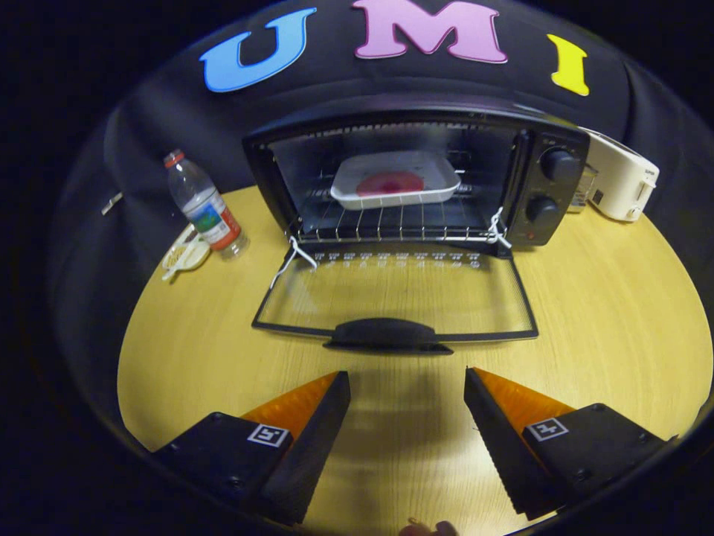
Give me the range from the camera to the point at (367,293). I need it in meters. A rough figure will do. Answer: ~0.28 meters
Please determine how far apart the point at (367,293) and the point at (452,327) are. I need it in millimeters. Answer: ~105 millimeters
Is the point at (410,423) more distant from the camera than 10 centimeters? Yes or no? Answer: Yes
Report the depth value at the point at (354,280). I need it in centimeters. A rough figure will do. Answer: ~29 centimeters
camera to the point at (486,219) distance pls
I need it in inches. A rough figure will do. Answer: ~10 inches
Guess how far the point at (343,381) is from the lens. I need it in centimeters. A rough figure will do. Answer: ~13 centimeters
